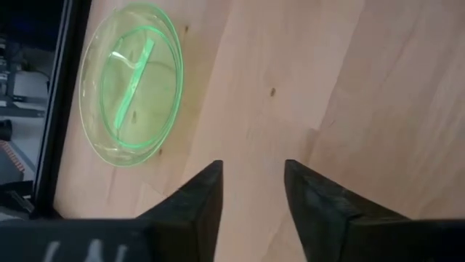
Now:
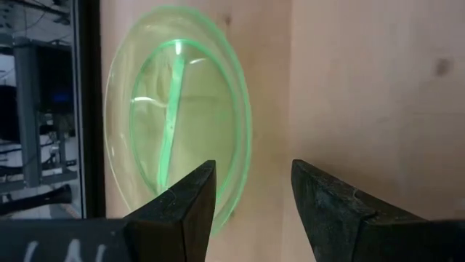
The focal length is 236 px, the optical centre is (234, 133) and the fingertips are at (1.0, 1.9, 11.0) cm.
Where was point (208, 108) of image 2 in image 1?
[161, 79]
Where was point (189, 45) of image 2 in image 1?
[158, 34]
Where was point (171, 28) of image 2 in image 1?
[147, 20]
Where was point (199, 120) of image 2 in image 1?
[154, 86]
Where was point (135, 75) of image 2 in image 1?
[115, 40]
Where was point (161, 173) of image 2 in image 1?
[118, 118]
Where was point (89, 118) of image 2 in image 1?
[67, 63]
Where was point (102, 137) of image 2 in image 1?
[76, 79]
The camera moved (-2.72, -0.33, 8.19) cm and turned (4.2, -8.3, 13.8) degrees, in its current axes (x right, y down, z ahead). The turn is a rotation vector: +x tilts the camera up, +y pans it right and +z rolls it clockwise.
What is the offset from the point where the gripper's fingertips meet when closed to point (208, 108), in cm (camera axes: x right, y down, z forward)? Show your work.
Same point in image 1: (161, 79)
Lens distortion: small
Without the rotation = (161, 79) rotated by (-4.2, 8.3, -13.8) degrees = (189, 112)
Disparity in x = 189 - 208 = -19 px
Pixels from centre = 189 - 234 = -45 px
Depth = (focal length * move right - pixels from centre * move ahead) / disparity = (236 * (-2.72) - (-45) * 8.19) / (-19) = (-641.92 - (-368.55)) / (-19) = -273.37 / (-19) = 14.4 cm
Right of the camera = (x - centre x) * depth / focal length = (208 - 234) * 14.4 / 236 = -1.6 cm
Down from the camera = (y - centre y) * depth / focal length = (108 - 133) * 14.4 / 236 = -1.5 cm
Offset = (right, down, depth) - fingertips = (-1.6, -1.5, 14.4) - (1.0, 1.9, 11.0) = (-2.6, -3.4, 3.4) cm
Between the fingers? no
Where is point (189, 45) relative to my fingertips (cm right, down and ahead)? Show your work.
Same point in image 1: (158, 34)
Lens distortion: small
Without the rotation = (158, 34) rotated by (-4.2, 8.3, -13.8) degrees = (178, 73)
Disparity in y = 73 - 45 = 28 px
Pixels from centre = 73 - 133 = -60 px
Depth = (focal length * move down - pixels from centre * move ahead) / disparity = (236 * (-0.33) - (-60) * 8.19) / 28 = (-77.88 - (-491.4)) / 28 = 413.52 / 28 = 14.8 cm
Right of the camera = (x - centre x) * depth / focal length = (189 - 234) * 14.8 / 236 = -2.8 cm
Down from the camera = (y - centre y) * depth / focal length = (45 - 133) * 14.8 / 236 = -5.5 cm
Offset = (right, down, depth) - fingertips = (-2.8, -5.5, 14.8) - (1.0, 1.9, 11.0) = (-3.8, -7.4, 3.8) cm
Between the fingers? no
